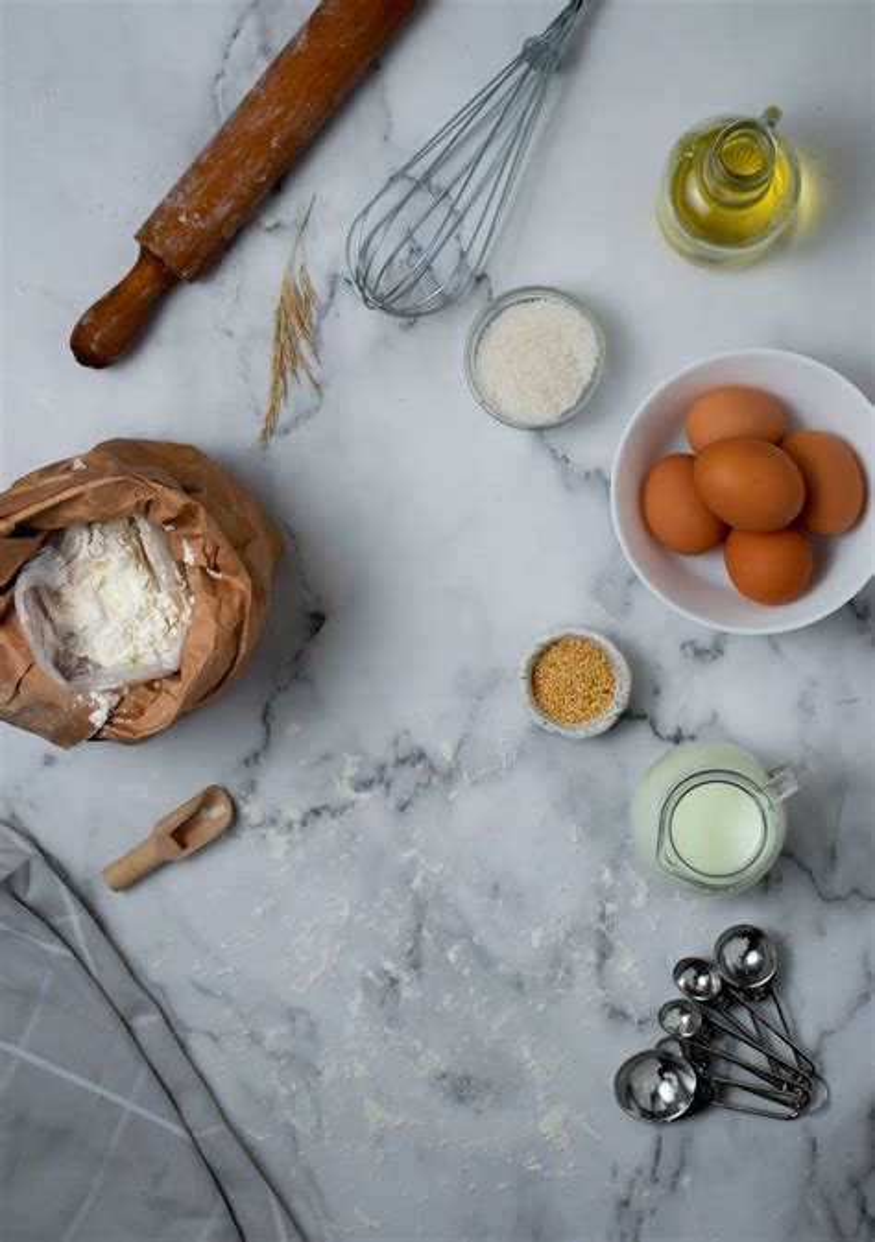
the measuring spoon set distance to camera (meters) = 1.062
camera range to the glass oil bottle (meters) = 0.986
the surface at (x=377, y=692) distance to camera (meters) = 1.070
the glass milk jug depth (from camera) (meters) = 0.988
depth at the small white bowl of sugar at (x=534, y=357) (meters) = 1.033
